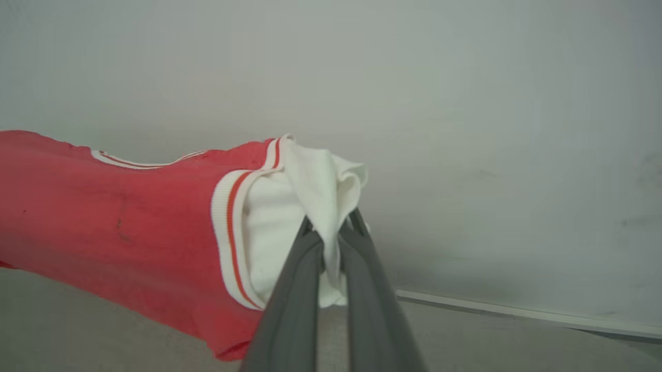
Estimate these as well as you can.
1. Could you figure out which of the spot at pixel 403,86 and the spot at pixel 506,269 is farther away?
the spot at pixel 506,269
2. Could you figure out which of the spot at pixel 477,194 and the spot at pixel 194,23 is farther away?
the spot at pixel 477,194
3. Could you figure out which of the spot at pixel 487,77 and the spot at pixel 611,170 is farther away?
the spot at pixel 611,170
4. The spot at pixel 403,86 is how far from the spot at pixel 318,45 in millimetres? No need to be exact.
92 millimetres
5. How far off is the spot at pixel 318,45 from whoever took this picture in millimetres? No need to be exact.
238 millimetres
